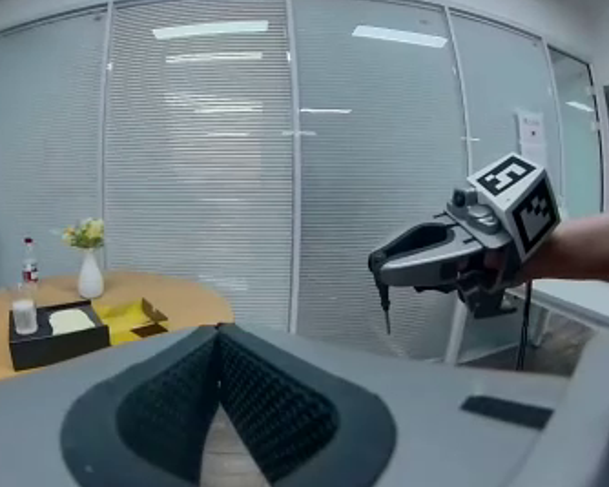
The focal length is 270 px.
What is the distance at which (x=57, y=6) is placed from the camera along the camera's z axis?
33.82 inches

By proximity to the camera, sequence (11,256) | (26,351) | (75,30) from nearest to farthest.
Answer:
1. (26,351)
2. (75,30)
3. (11,256)

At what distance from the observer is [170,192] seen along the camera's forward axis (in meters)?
1.32

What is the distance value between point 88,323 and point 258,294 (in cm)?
100.9

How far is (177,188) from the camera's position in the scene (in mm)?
1325

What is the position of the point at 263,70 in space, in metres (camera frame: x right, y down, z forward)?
(-0.173, -0.930, 1.301)

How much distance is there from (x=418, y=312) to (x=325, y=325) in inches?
24.00

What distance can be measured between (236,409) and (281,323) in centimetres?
155.9

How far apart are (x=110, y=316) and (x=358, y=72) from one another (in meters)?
1.70

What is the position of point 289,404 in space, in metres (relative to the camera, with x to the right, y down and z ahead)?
(-0.002, 0.047, 0.079)

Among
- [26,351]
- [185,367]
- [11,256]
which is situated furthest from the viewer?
[11,256]

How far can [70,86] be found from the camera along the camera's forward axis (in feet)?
3.41

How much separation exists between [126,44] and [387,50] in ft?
5.17

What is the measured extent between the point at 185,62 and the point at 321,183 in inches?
40.09

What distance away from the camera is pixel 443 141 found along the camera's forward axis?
164.3cm

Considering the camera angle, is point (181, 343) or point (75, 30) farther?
point (75, 30)

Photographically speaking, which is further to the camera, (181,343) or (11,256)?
(11,256)

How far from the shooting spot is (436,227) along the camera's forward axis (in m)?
0.32

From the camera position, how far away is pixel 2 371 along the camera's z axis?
1.263ft

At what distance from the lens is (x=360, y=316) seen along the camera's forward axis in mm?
1718

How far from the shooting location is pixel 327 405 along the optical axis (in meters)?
0.07

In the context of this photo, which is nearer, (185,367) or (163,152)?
(185,367)

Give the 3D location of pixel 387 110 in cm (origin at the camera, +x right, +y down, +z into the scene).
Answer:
(51.2, -73.1, 151.5)
